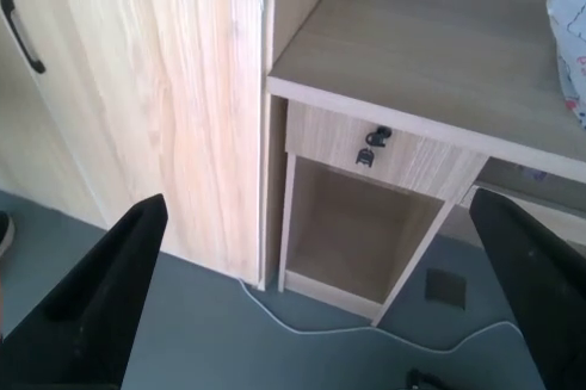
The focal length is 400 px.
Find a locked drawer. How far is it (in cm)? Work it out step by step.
Position in the image: (384, 154)
Endpoints: (287, 126), (473, 179)
Size in pixels = sqrt((473 - 287)^2 + (179 - 126)^2) = 193 px
Actual size ≈ 27.4 cm
Distance from the camera = focal length * actual size / size in pixels = 400 * 27.4 / 193 = 56.8 cm
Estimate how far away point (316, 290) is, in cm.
99.4
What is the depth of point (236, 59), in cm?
51.5
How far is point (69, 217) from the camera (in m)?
1.174
